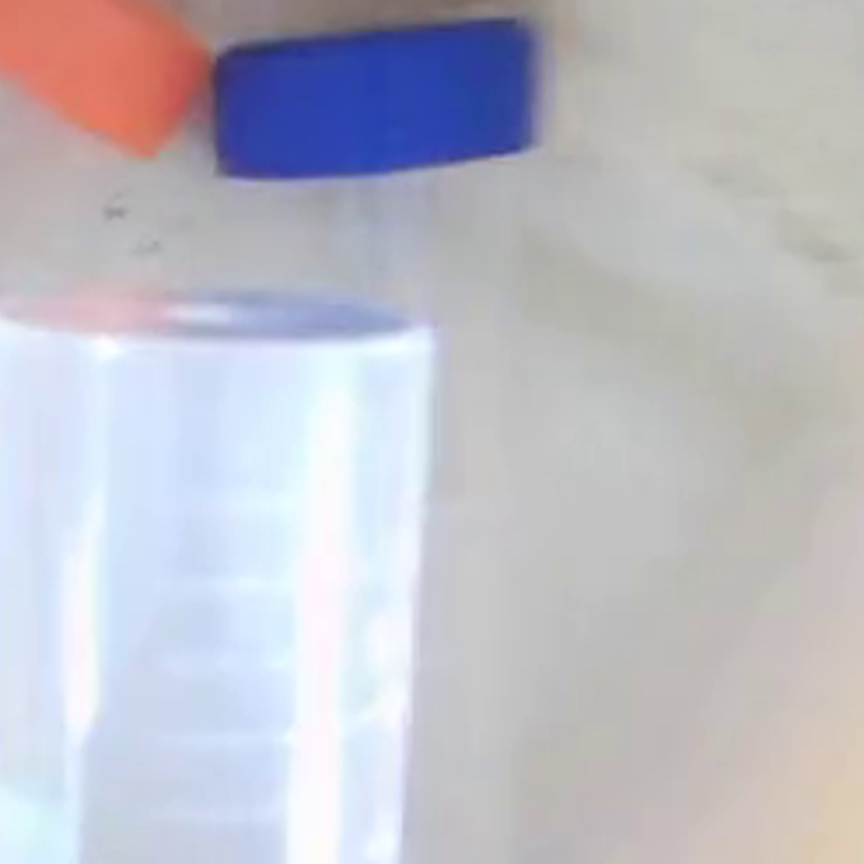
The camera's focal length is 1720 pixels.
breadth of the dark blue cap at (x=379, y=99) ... 0.014 meters
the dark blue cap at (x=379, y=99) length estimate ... 0.034 meters
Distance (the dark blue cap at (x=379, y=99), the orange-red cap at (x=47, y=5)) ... 0.034 meters
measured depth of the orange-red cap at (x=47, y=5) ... 0.167 meters
